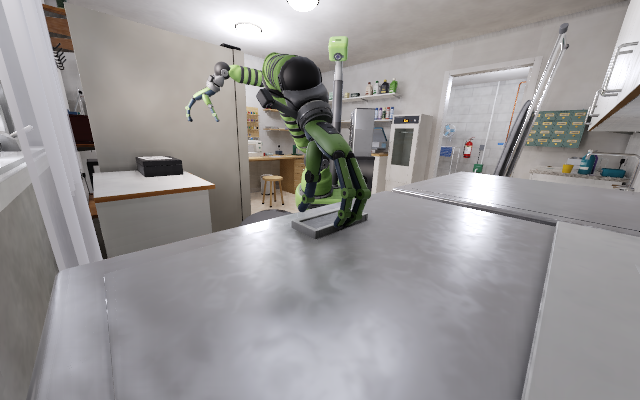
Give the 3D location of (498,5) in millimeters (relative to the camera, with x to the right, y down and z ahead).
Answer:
(1797, -1958, 2336)

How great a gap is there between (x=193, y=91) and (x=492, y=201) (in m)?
1.554

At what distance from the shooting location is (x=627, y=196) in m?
0.746

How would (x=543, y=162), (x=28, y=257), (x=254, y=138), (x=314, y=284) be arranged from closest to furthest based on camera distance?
1. (x=314, y=284)
2. (x=28, y=257)
3. (x=543, y=162)
4. (x=254, y=138)

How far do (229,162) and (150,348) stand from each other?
1560 mm

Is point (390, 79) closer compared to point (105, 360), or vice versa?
point (105, 360)

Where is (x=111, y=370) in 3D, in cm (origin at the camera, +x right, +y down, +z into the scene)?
(-13.7, 11.2, 15.3)

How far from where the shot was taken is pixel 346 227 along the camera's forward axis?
14.48 inches

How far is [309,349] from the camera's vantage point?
0.171m

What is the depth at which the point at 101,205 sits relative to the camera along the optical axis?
757 mm

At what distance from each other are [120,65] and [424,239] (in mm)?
1547

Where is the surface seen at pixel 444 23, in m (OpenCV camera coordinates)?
(1.467, -2.079, 2.733)

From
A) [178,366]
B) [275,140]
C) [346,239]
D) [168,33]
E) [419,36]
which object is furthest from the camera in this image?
[275,140]

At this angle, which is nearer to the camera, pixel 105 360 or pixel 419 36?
pixel 105 360

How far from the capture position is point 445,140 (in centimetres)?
621.5

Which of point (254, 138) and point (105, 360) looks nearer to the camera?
point (105, 360)

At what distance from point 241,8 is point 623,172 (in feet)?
12.794

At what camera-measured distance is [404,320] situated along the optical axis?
202 millimetres

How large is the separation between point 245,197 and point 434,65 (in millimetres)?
3449

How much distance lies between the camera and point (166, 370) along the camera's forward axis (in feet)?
0.501

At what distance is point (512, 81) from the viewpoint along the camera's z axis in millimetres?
5067

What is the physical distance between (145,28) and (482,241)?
166.6 cm

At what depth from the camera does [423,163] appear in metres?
3.665
